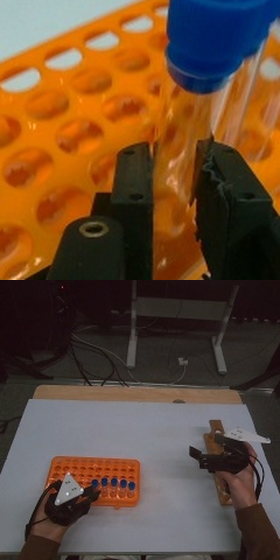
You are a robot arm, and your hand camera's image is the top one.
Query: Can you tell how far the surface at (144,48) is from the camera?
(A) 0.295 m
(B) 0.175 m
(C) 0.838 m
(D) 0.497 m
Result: B
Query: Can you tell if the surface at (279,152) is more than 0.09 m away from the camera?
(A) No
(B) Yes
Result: B
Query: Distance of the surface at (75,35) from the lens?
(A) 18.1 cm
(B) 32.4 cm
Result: A
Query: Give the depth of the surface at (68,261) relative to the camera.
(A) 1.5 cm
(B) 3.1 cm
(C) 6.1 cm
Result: C
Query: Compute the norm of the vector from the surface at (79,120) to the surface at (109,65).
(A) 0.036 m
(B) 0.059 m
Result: A
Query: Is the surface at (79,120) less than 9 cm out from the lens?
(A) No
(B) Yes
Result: A
